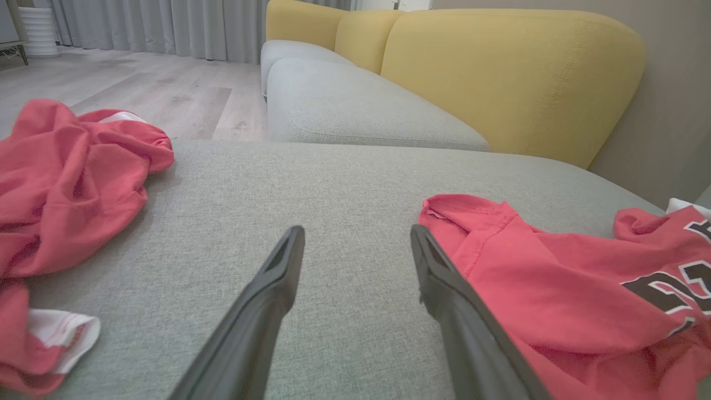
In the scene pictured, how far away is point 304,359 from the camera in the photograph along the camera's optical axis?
14.1 centimetres

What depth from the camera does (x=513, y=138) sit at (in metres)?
0.734

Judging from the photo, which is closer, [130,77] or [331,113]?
[331,113]

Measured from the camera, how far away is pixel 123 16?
260.1cm

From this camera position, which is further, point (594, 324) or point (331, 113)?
point (331, 113)

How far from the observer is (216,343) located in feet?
0.201

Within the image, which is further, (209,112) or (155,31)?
(155,31)

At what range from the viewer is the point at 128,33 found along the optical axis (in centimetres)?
269.0

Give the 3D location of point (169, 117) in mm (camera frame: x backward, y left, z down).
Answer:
(-1391, 976, -499)

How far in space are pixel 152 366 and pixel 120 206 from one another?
0.114 metres

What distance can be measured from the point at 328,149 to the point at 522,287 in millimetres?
285

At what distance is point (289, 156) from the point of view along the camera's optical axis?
0.333 meters

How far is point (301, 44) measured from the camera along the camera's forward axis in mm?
2049

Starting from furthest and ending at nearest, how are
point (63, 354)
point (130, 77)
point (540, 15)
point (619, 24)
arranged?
point (130, 77), point (540, 15), point (619, 24), point (63, 354)

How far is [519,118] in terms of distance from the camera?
71.1 cm

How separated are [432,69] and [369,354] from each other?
1164 mm

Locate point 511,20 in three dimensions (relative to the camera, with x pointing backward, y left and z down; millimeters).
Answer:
(-751, -445, -551)

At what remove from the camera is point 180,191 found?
0.768 feet

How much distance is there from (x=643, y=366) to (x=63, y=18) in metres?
4.311

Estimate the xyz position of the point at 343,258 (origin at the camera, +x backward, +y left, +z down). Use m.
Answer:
(-0.200, 0.009, 0.034)

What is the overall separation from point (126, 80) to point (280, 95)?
5.897 feet

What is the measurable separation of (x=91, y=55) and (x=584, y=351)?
3702mm

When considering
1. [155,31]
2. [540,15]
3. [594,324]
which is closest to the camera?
[594,324]
